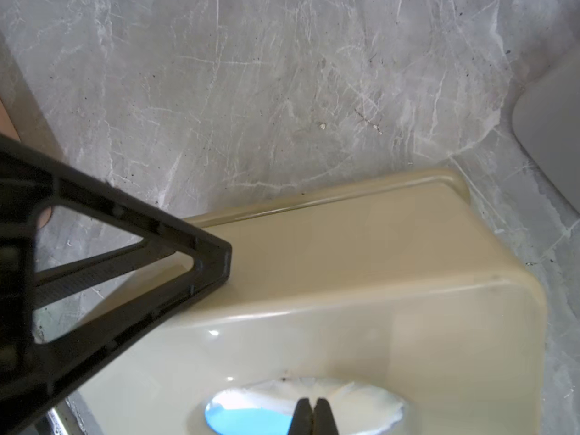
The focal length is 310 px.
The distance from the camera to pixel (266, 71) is 10.1 inches.
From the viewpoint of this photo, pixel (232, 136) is 10.0 inches away.
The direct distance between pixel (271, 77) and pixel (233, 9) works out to 2.4 inches.
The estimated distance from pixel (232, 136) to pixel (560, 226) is 10.4 inches.
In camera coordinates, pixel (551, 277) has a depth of 8.9 inches.
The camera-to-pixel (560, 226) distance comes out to 9.0 inches.
